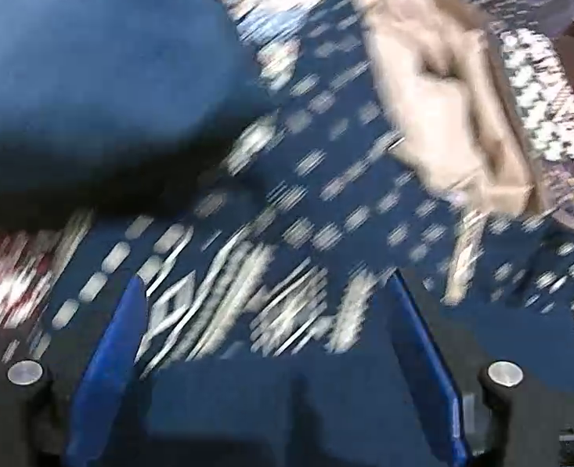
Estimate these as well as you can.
Can you tell me whether the spot at (330, 66) or the spot at (177, 105) is closer to the camera?
The spot at (177, 105)
Does the gap between the lens and the spot at (88, 399) exceed 5 centimeters?
Yes
Say whether the spot at (283, 88) sits closer to the lens than the spot at (320, 21) does.
Yes
Which of the spot at (529, 448) and the spot at (230, 349) is at the front, depth-wise?
The spot at (529, 448)
